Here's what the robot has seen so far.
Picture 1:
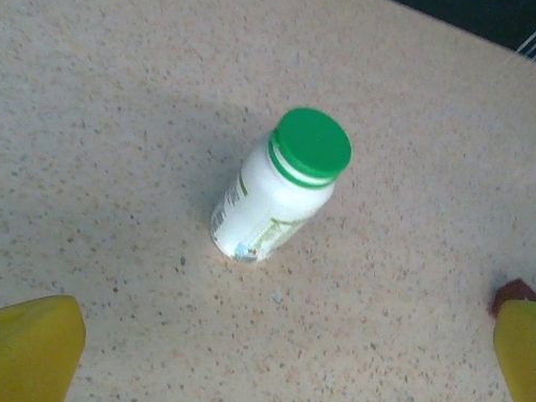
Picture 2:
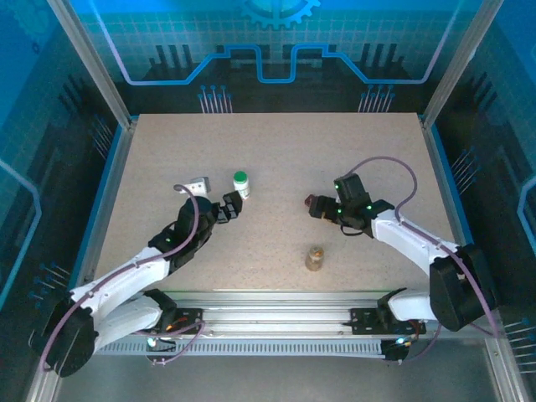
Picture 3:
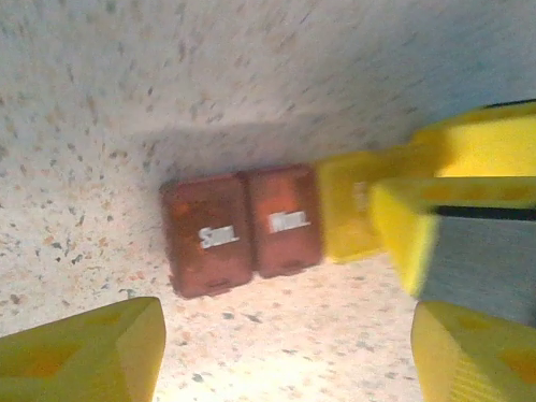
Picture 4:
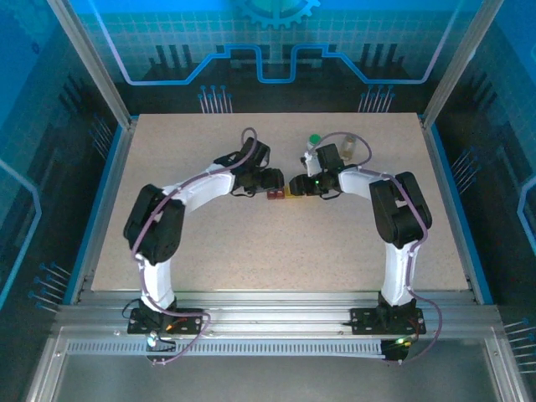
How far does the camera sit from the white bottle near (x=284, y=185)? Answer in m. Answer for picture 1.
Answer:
0.203 meters
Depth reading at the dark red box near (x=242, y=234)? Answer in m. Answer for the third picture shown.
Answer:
0.145 meters
